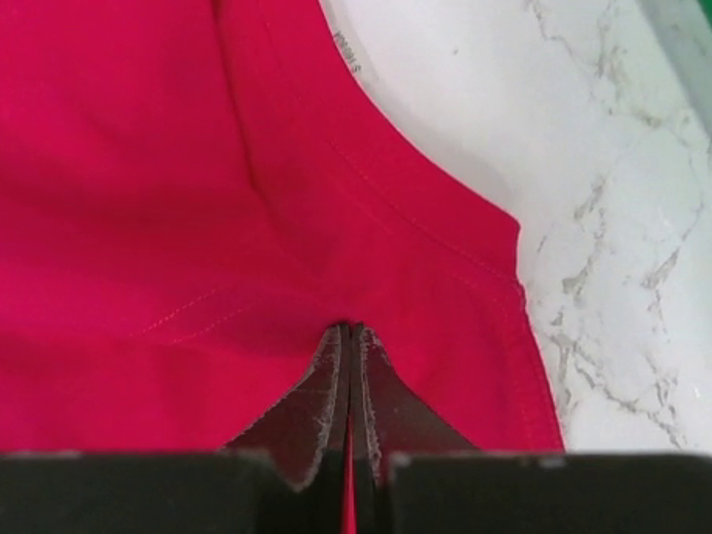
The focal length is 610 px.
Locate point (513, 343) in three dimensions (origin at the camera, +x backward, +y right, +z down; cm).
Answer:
(-19.7, 5.1, 2.5)

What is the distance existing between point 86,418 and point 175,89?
0.11 metres

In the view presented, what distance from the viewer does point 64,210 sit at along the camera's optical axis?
193 mm

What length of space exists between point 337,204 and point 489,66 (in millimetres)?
70

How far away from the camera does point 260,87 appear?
0.20 meters

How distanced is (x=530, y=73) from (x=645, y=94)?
0.130 ft

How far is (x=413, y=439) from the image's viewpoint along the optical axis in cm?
8.1

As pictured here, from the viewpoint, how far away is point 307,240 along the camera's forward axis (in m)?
0.20

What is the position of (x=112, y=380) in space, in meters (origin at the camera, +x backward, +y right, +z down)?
(-0.197, -0.078, 0.037)

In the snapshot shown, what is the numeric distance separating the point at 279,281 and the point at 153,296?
0.04 meters

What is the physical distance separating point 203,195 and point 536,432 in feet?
0.43

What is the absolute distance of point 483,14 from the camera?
0.20 meters

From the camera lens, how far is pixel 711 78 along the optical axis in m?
0.20

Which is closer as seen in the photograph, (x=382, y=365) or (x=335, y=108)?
(x=382, y=365)

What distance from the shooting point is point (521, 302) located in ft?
0.65

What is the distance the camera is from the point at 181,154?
19.5 centimetres

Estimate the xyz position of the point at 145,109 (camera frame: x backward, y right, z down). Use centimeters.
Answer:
(-19.5, -6.8, -5.1)

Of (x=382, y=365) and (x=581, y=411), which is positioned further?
(x=581, y=411)

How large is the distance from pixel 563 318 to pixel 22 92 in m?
0.19

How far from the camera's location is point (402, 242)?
19.5 cm
